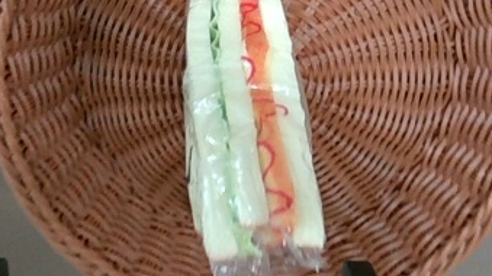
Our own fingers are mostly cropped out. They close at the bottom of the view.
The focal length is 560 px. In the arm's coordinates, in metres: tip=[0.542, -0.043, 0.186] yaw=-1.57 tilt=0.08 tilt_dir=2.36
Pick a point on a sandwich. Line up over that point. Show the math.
Sandwich: pixel (247, 132)
Spot straight below the gripper: (199, 181)
Offset right in the picture ≈ 0.020 m
Offset up in the picture ≈ 0.015 m
Picture right, in the arm's axes = (cos(yaw), sin(yaw)) = (cos(-1.57), sin(-1.57)) = (0.001, -1.000)
Picture up, in the arm's axes = (-sin(yaw), cos(yaw)) = (1.000, 0.001)
Move = offset right × picture right + offset up × picture up = 0.020 × (0.001, -1.000) + 0.015 × (1.000, 0.001) = (0.015, -0.020) m
Target = tip + move = (0.542, -0.043) + (0.015, -0.020) = (0.557, -0.063) m
Length of the move = √(0.015² + (-0.020)²) = 0.025 m
Already lined up (within 0.02 m)? 0.025 ≥ 0.02, so no
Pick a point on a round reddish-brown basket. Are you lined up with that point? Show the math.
Round reddish-brown basket: pixel (74, 98)
Spot straight below the gripper: (199, 181)
Offset right in the picture ≈ -0.082 m
Offset up in the picture ≈ 0.009 m
Picture right, in the arm's axes = (cos(yaw), sin(yaw)) = (cos(-1.57), sin(-1.57)) = (0.001, -1.000)
Picture up, in the arm's axes = (-sin(yaw), cos(yaw)) = (1.000, 0.001)
Move = offset right × picture right + offset up × picture up = -0.082 × (0.001, -1.000) + 0.009 × (1.000, 0.001) = (0.009, 0.082) m
Target = tip + move = (0.542, -0.043) + (0.009, 0.082) = (0.551, 0.039) m
Length of the move = √(0.009² + 0.082²) = 0.082 m
Lined up (within 0.02 m)? 0.082 ≥ 0.02, so no
